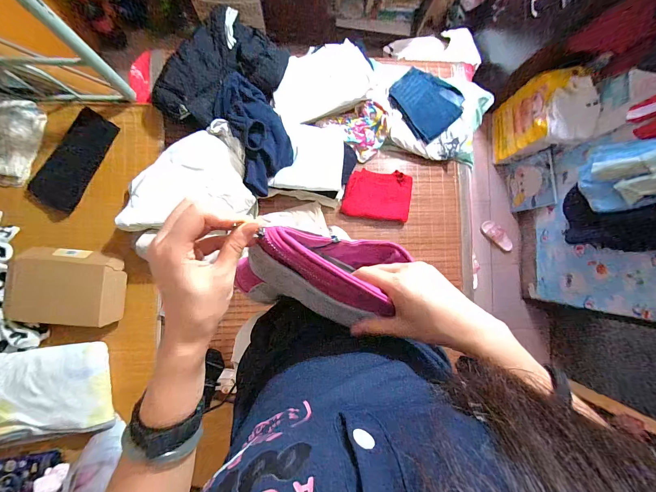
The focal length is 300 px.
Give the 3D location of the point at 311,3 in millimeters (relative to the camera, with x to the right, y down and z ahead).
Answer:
(-94, -1380, 1691)

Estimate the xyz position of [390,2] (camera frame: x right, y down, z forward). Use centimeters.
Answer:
(34.9, -135.6, 165.3)

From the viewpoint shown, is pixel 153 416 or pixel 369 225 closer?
pixel 153 416

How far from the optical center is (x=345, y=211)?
1.370 metres

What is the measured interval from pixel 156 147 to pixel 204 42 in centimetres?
47.5

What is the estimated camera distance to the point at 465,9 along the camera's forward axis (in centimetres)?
166.4

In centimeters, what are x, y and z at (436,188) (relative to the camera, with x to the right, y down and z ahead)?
(51.4, -27.3, 140.0)

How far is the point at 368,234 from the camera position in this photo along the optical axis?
139.5 centimetres

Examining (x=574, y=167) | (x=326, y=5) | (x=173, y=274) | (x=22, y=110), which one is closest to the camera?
(x=173, y=274)

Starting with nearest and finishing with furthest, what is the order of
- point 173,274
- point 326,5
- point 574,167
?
point 173,274 < point 574,167 < point 326,5

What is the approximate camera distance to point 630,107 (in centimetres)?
123.3

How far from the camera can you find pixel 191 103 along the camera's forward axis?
1.189 meters

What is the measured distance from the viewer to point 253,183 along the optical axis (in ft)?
3.944

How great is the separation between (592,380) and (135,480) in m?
2.285

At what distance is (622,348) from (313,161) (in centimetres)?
171.5

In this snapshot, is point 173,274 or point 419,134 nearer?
point 173,274

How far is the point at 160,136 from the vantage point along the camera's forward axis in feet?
4.271

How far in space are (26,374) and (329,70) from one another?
1.771 meters

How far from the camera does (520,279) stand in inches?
71.05

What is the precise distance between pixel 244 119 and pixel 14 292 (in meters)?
1.159

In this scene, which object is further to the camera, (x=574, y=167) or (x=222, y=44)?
(x=574, y=167)

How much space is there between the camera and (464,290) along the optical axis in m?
1.403

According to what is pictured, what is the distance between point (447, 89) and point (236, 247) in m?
1.376
